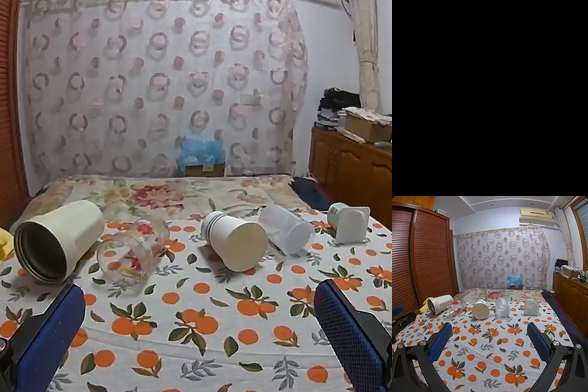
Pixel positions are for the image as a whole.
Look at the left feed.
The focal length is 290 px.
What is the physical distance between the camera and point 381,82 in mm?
1830

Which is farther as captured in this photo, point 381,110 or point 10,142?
point 381,110

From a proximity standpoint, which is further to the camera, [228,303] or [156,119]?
[156,119]

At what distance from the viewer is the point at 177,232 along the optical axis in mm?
482

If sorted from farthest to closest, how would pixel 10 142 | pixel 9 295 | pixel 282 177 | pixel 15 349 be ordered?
pixel 282 177 > pixel 10 142 > pixel 9 295 > pixel 15 349

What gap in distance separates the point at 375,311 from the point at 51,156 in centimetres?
237.2

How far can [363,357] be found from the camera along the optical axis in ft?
0.212

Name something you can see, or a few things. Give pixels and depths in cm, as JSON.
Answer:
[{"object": "orange-print bedspread", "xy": [201, 376], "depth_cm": 22.0}, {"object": "translucent cup", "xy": [284, 230], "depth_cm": 39.4}]

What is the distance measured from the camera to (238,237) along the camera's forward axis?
1.172 ft

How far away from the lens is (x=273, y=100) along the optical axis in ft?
7.138

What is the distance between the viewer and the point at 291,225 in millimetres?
388

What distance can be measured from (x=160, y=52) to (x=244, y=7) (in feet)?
2.567

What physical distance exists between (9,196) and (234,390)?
1.284m

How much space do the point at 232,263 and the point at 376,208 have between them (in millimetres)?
1592

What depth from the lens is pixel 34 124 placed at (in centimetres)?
202.4

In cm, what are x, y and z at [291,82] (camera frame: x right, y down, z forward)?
(77.8, -93.7, 212.8)

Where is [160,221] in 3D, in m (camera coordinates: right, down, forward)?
(-0.051, 0.037, 0.405)

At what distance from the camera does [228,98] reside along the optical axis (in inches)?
85.64
